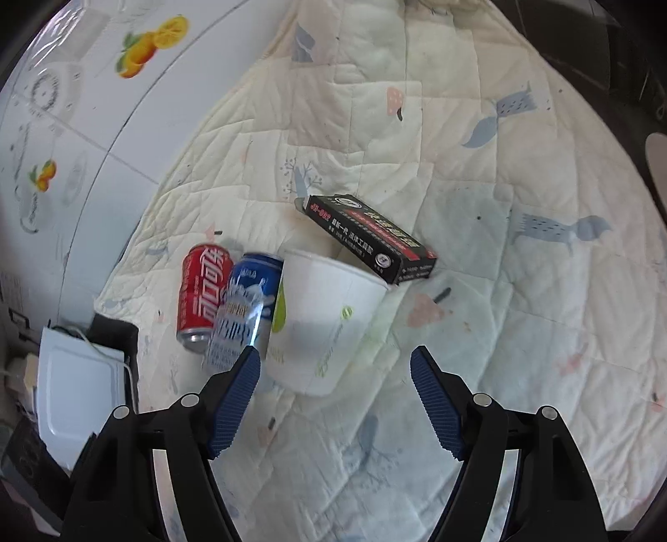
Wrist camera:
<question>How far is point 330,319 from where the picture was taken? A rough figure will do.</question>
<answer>approximately 14 cm</answer>
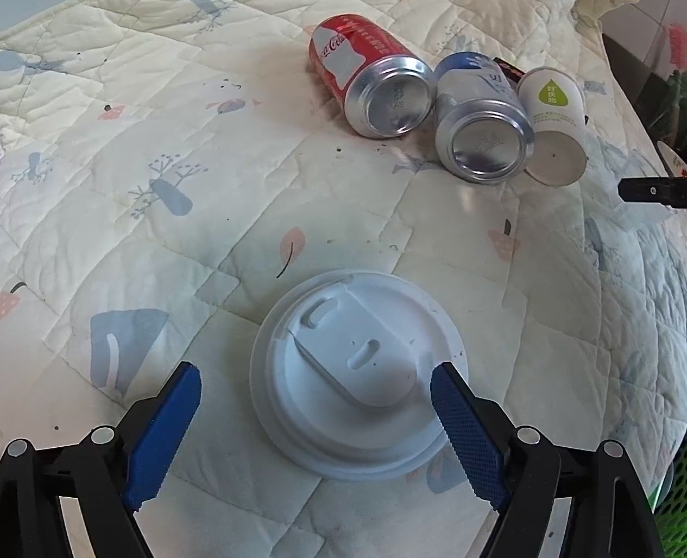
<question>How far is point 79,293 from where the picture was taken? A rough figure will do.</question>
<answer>approximately 14 cm</answer>
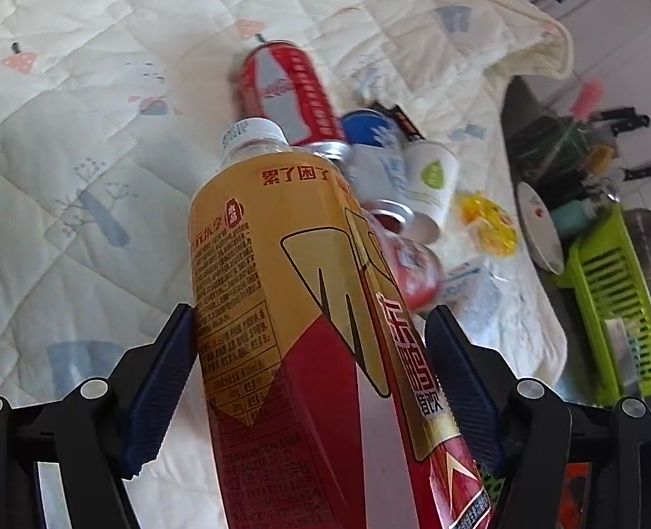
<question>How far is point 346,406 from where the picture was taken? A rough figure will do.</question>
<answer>approximately 8 cm</answer>
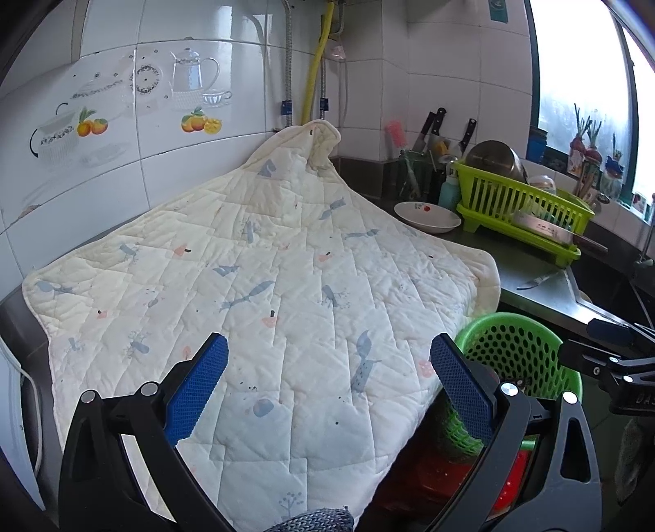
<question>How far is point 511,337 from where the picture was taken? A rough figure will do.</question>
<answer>approximately 39 cm</answer>
